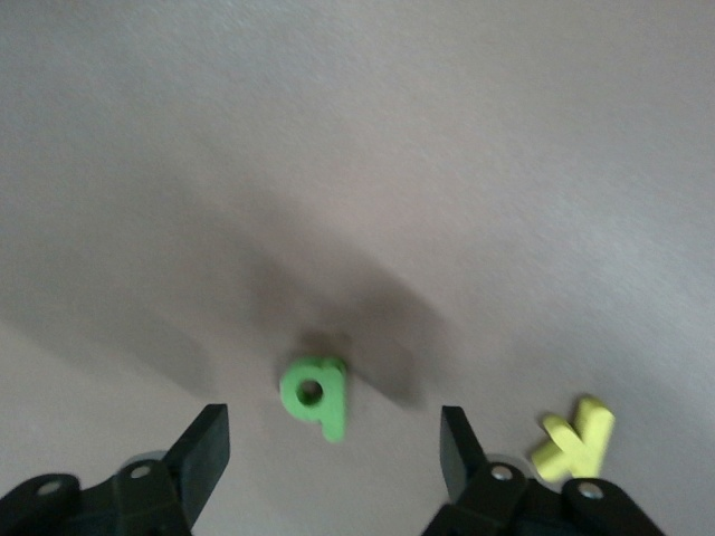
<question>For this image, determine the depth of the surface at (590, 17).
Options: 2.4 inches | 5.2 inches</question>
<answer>5.2 inches</answer>
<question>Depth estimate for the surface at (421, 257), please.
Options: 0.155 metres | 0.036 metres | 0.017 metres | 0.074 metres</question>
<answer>0.155 metres</answer>
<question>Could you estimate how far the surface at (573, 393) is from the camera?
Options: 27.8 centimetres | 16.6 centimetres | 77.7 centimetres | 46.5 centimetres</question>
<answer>16.6 centimetres</answer>
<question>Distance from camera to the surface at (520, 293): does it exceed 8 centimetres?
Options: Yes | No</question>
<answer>Yes</answer>
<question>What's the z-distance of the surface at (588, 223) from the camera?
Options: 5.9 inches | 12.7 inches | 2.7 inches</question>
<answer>5.9 inches</answer>
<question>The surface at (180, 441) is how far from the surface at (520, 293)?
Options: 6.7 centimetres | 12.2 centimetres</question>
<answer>12.2 centimetres</answer>
